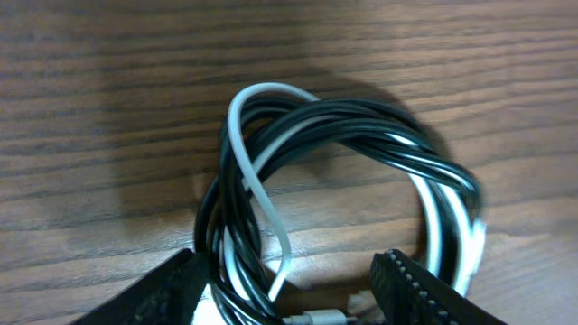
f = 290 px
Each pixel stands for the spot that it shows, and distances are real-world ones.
The Euclidean distance from pixel (197, 134) to pixel (421, 155) measures 8.6 cm.
The camera sees pixel (522, 62) at a depth of 14.4 cm.
Ranking pixel (197, 134) and pixel (364, 194) by depth, the farther comes out as pixel (364, 194).
Between pixel (490, 106) and pixel (318, 80), the lens is nearest to pixel (318, 80).
The camera is separated from pixel (308, 201) by 12.4 cm.
Pixel (421, 155) sits 11.5 cm from the camera.
